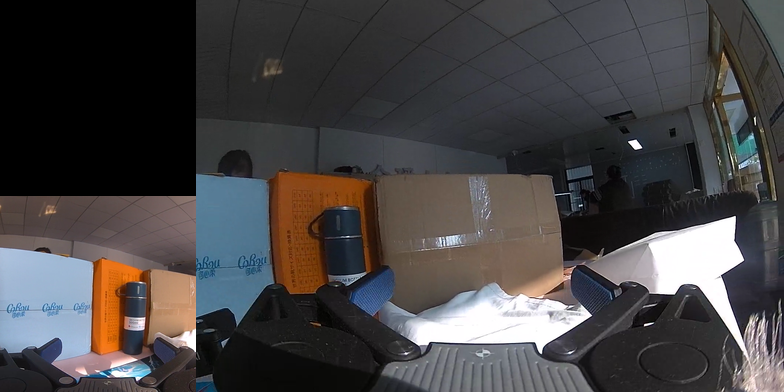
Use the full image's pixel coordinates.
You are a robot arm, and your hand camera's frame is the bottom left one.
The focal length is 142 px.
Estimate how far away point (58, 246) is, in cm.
380.6
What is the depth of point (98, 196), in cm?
194.2
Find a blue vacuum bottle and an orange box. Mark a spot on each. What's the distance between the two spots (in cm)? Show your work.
Blue vacuum bottle: at (134, 318), depth ~ 40.8 cm
Orange box: at (109, 306), depth ~ 42.3 cm
Gap in the image plane ~ 7.9 cm
Depth gap = 42.3 - 40.8 = 1.5 cm
Distance = sqrt(gap in the image plane**2 + depth gap**2) = sqrt(7.9**2 + 1.5**2) = 8.0 cm
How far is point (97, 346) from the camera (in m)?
0.41
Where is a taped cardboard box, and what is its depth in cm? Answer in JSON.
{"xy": [183, 306], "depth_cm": 50.2}
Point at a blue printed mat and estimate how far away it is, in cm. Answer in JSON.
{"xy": [126, 371], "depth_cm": 30.4}
